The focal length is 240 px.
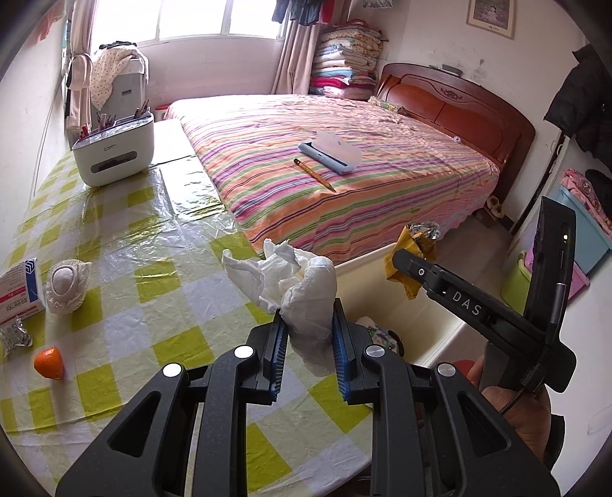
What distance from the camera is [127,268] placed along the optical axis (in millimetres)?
244

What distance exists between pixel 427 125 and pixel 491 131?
0.59 metres

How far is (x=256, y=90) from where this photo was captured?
7.605 feet

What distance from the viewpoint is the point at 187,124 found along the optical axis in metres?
0.75

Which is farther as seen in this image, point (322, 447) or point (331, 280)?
point (322, 447)

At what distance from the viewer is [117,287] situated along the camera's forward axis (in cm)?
22.1

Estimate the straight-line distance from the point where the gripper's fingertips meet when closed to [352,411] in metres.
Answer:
0.13

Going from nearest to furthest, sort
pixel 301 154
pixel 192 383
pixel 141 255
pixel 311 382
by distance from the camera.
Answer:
pixel 192 383 < pixel 311 382 < pixel 141 255 < pixel 301 154

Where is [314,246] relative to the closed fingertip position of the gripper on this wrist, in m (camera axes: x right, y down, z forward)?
(0.013, -0.043, 0.309)

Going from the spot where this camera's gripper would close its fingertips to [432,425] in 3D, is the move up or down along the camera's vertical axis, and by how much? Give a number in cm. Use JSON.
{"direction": "down", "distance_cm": 1.9}

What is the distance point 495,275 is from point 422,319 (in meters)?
1.23

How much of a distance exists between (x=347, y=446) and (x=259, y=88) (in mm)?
3114

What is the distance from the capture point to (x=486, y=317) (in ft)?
0.33

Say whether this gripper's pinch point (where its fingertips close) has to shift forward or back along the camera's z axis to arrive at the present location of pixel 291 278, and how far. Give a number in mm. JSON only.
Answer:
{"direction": "back", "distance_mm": 25}

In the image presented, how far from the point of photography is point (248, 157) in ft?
1.65

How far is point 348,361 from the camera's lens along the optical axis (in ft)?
0.24

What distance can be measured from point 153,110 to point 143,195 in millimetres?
2301

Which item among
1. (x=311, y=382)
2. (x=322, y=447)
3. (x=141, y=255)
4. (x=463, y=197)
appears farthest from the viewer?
(x=463, y=197)

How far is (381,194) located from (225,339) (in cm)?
45.2

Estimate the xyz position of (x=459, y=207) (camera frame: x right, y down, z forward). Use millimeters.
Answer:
(742, -212, 967)

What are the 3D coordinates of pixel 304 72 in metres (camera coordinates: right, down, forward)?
(-0.036, -2.078, 2.175)

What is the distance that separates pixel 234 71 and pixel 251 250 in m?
2.77

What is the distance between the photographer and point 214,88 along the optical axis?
2.03 metres

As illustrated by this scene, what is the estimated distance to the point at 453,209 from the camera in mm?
922

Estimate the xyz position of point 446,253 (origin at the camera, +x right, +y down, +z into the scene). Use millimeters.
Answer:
(766, 12, 1141)

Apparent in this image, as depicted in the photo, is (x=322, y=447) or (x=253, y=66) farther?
(x=253, y=66)

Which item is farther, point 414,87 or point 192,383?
point 414,87
